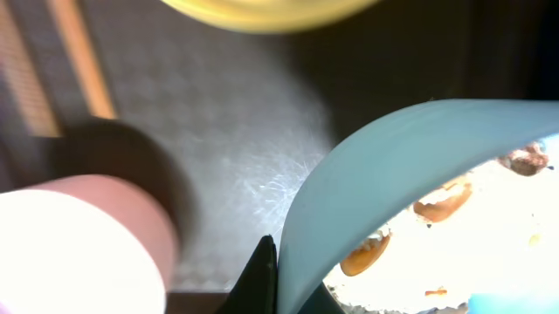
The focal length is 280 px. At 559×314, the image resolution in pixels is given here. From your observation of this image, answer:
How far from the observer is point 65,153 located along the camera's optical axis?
0.619 feet

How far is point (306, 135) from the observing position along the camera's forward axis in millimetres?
166

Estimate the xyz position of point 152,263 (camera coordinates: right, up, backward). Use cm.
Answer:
(-6.9, -6.0, -15.6)

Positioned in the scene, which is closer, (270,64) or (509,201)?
(509,201)

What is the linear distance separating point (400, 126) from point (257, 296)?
59 mm

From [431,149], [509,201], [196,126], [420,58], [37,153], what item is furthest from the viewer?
[37,153]

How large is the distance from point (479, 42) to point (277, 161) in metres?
0.121

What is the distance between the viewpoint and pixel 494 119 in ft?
0.203

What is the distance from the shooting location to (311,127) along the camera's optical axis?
0.164 meters

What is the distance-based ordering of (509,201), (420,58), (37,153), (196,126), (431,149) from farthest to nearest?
(37,153), (196,126), (420,58), (509,201), (431,149)

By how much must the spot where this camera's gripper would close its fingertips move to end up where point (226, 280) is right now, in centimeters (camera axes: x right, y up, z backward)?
(-3.7, -5.9, -11.7)

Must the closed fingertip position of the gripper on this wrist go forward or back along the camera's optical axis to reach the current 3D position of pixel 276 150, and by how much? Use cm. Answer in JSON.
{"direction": "forward", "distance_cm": 7.6}

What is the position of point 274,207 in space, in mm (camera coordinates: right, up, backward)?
(-1, -33, -184)

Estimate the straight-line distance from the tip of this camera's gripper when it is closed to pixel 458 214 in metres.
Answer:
0.077

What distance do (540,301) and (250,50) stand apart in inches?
6.43

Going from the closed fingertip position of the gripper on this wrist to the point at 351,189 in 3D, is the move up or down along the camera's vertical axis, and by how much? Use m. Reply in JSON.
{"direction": "up", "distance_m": 0.026}

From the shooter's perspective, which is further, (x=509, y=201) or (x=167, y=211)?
(x=167, y=211)

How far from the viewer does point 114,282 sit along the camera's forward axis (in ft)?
0.530

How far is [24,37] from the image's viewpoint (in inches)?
6.46

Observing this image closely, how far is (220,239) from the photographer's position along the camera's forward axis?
0.199 meters

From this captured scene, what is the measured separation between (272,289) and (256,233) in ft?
0.428

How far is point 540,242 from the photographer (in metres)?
0.103

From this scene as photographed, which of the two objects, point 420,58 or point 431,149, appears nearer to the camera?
point 431,149

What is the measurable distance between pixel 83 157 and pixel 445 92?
0.736ft

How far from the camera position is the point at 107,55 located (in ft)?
0.533

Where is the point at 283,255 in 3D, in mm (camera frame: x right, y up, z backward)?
(2, -29, -81)

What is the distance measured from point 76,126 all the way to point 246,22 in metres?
0.130
